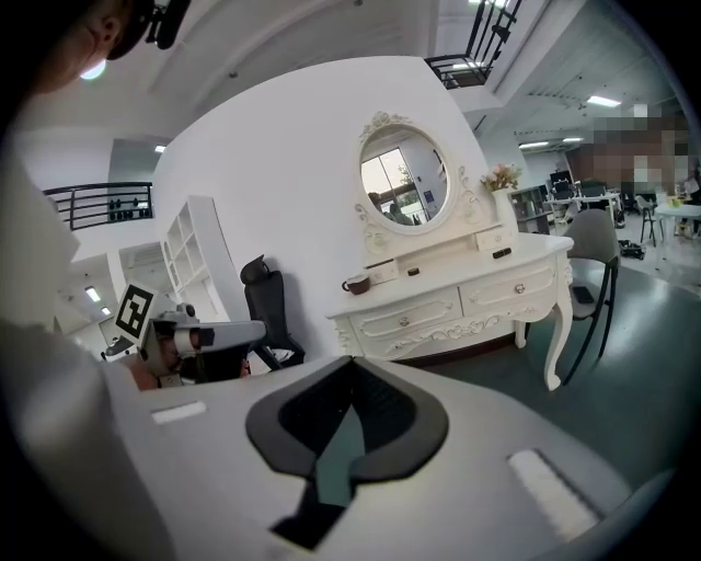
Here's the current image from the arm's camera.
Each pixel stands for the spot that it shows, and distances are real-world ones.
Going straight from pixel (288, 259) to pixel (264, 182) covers 60.3 cm.
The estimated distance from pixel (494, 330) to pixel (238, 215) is 176.9 cm.
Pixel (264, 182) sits 102.9 cm from the camera.
